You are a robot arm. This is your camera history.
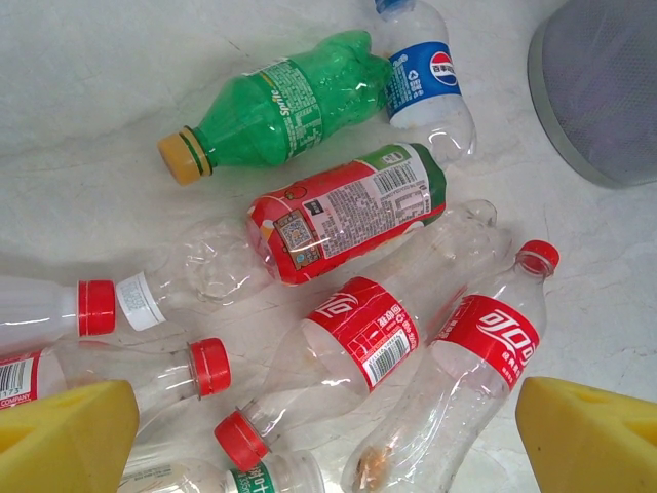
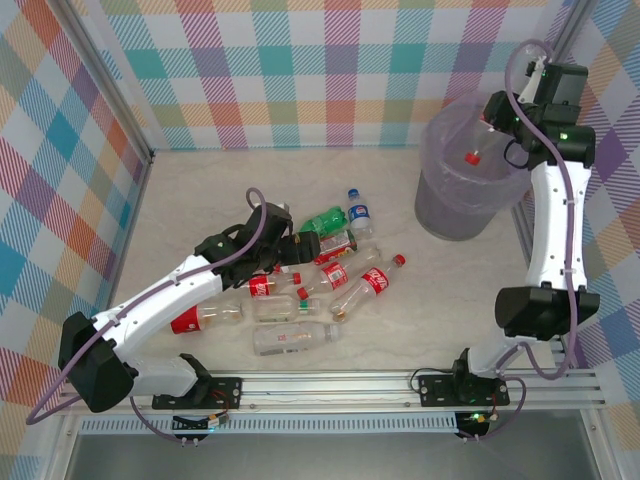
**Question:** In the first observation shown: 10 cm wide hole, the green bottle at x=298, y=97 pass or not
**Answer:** yes

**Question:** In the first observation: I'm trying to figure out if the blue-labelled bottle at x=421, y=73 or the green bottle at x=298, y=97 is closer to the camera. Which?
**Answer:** the green bottle

